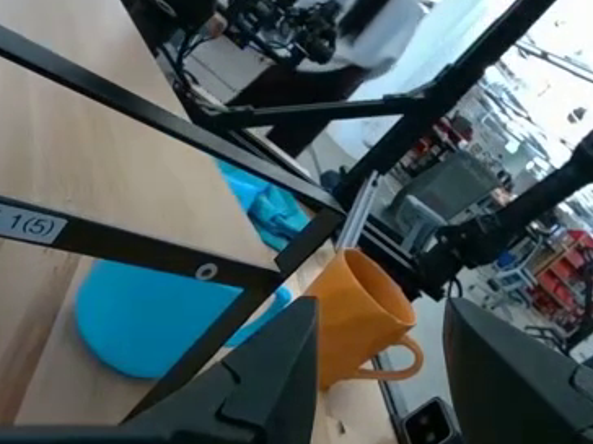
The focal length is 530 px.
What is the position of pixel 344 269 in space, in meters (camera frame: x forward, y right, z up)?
(0.431, 0.040, -0.039)

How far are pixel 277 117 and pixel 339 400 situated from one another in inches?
17.35

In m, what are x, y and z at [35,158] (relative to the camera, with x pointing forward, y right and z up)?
(0.145, -0.068, 0.017)

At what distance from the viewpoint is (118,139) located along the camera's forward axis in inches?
7.40

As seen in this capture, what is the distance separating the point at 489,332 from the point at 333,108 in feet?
2.330

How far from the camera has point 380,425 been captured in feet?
1.575

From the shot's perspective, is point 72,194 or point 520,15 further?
point 520,15

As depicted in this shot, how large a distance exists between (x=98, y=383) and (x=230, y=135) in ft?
1.681

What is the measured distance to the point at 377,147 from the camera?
0.803 meters

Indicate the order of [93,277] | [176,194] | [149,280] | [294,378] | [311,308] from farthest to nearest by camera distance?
1. [93,277]
2. [149,280]
3. [176,194]
4. [311,308]
5. [294,378]

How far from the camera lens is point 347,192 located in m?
0.824

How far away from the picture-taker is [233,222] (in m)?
0.205

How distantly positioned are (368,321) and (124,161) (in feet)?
0.937

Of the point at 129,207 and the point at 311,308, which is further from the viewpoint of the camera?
the point at 129,207

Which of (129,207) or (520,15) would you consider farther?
(520,15)

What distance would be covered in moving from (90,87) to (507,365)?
0.321 ft

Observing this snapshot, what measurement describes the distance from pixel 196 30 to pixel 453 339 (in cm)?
70.5

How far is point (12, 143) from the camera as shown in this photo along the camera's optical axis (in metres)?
0.143

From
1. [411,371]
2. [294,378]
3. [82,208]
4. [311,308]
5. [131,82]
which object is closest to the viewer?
[294,378]

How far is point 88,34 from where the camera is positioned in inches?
9.71

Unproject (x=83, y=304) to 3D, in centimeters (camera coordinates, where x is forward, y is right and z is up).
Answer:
(31.1, -12.1, -4.8)

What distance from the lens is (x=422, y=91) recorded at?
30.25 inches

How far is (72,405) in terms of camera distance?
28.1 cm
